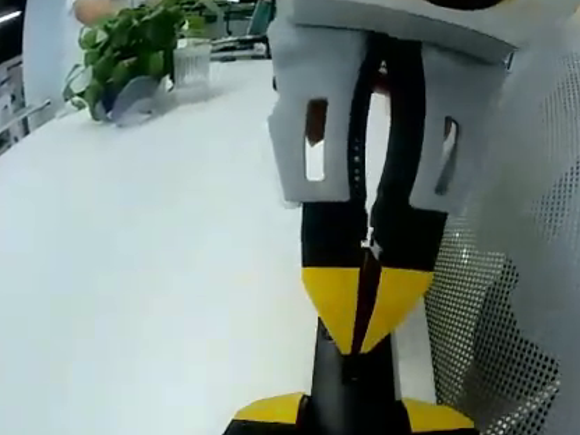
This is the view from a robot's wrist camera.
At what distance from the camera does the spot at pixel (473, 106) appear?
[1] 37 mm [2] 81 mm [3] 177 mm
2
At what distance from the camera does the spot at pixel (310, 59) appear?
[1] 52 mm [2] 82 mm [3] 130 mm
2
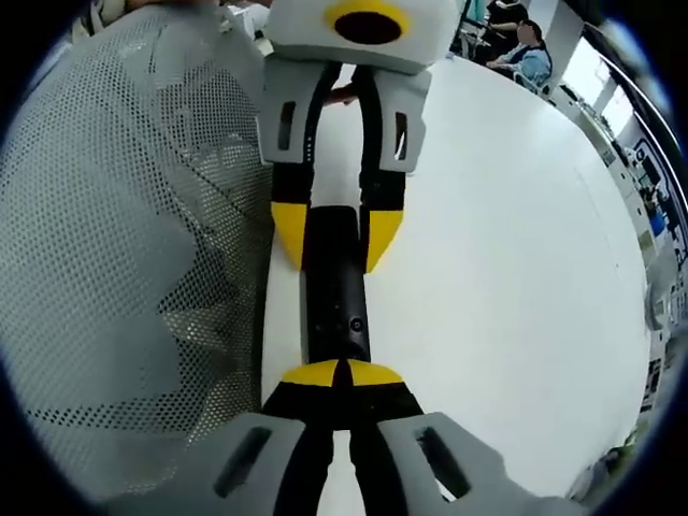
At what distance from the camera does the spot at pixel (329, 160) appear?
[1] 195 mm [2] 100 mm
1
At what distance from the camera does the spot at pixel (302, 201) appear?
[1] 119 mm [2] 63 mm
1
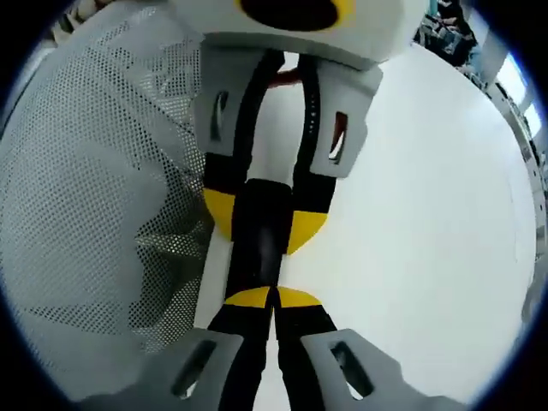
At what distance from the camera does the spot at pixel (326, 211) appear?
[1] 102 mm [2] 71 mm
1
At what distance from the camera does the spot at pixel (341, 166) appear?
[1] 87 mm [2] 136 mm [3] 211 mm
1
